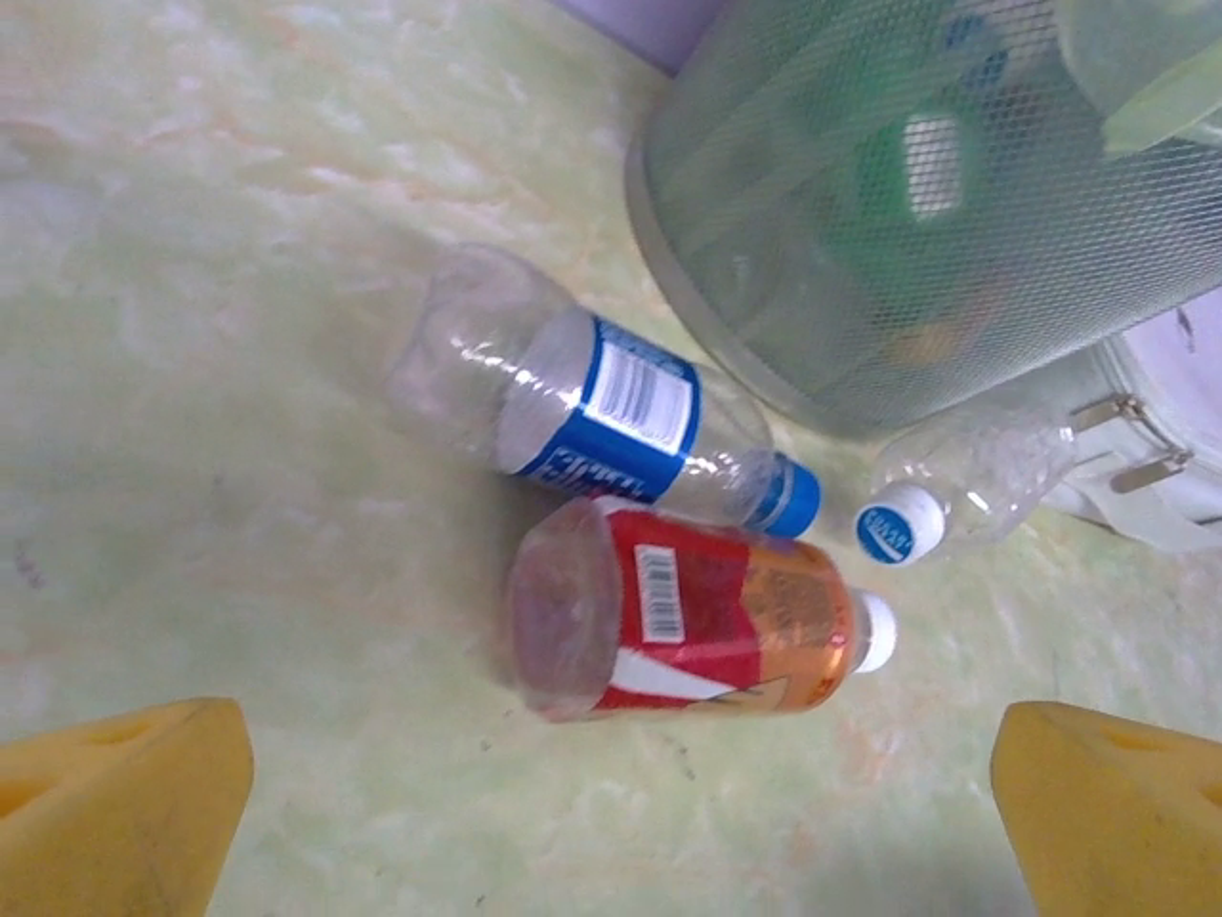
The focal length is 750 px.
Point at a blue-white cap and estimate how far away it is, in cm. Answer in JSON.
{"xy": [787, 511], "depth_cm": 26.8}
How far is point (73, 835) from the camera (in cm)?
6.4
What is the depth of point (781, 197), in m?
0.283
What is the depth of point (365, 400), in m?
0.235
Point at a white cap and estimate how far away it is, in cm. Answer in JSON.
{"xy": [902, 524], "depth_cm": 29.3}
